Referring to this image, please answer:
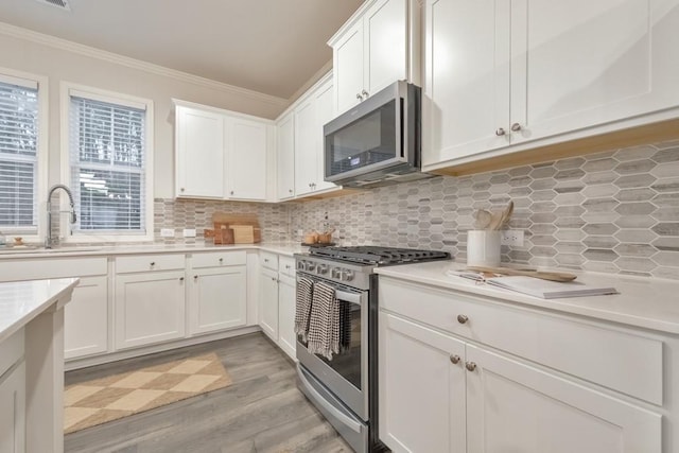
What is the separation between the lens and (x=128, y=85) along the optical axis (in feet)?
9.77

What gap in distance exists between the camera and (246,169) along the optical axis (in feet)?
10.7

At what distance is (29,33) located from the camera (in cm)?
255

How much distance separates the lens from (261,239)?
12.0 ft

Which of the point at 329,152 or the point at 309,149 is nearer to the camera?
the point at 329,152

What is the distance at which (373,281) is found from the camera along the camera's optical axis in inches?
56.3

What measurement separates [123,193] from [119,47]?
1.39 m

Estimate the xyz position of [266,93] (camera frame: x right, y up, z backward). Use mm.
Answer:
(-926, 1689, -3717)

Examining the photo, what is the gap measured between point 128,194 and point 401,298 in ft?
10.0

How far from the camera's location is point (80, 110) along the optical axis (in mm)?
2805

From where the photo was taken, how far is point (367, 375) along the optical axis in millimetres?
1422

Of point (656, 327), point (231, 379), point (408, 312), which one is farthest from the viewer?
point (231, 379)

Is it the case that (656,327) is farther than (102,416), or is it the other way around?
(102,416)

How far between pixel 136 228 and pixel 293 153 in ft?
5.92

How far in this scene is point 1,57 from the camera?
8.16 ft

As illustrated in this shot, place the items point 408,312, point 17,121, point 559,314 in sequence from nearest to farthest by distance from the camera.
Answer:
point 559,314, point 408,312, point 17,121

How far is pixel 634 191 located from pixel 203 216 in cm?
346

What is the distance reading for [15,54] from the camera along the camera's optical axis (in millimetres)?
2531

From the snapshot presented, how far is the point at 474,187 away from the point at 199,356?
258 centimetres

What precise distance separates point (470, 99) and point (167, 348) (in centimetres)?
312

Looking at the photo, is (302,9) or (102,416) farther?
(302,9)

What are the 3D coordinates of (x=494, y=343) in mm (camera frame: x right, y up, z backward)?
(504, -378, -945)

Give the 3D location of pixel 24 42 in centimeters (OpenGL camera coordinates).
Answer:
(-276, 161, -256)
